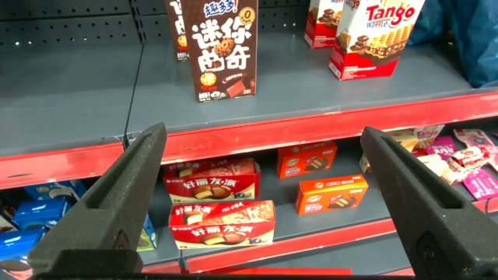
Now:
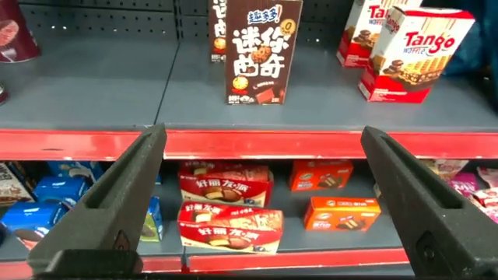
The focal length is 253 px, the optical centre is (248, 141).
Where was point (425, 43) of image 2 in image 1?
[386, 15]
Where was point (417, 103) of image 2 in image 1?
[387, 75]
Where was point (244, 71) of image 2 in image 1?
[210, 66]
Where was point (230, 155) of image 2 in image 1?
[209, 153]
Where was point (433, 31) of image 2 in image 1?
[393, 3]
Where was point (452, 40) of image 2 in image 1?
[412, 9]
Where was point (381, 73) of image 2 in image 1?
[349, 51]
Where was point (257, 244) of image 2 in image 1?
[252, 237]
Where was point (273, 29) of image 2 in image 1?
[232, 19]
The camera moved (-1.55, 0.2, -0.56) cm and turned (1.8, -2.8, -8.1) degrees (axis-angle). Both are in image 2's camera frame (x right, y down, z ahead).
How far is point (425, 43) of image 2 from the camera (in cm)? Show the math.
In image 1: (386, 15)
Lens distortion: small
With the camera's turn undone = (386, 15) rotated by (-1.8, 2.8, 8.1) degrees = (417, 43)
Parallax in x = 417 - 425 = -8 px, too small to triangulate
Depth by eye ≈ 37.4 cm
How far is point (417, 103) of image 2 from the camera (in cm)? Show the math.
In image 1: (387, 75)
Lens distortion: small
With the camera's turn undone = (387, 75) rotated by (-1.8, 2.8, 8.1) degrees = (410, 103)
Parallax in x = 410 - 417 = -7 px, too small to triangulate
Depth by eye ≈ 42.9 cm
